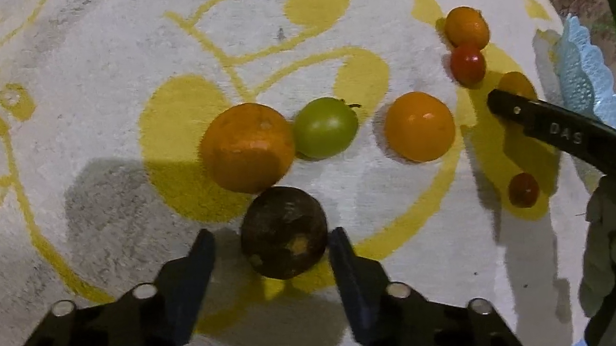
If a finger tracing straight across the picture must touch the small orange seen at (464, 22) before the smooth orange fruit seen at (246, 148), does it start from the left or right?
Options: left | right
right
Suppose this picture is shown in an ordinary, unmirrored preview. Does the smooth orange fruit seen at (246, 148) appear on the right or left side of the small orange seen at (464, 22)?
Options: left | right
left
Of the statements the smooth orange fruit seen at (246, 148) is nearer or the small orange seen at (464, 22) is nearer, regarding closeness to the lens, which one is an error?
Options: the smooth orange fruit is nearer | the small orange is nearer
the small orange is nearer
In pixel coordinates where y counts downward from the top row, which of the small orange seen at (464, 22) or the green tomato seen at (325, 127) has the smaller y value?
Options: the small orange | the green tomato
the small orange
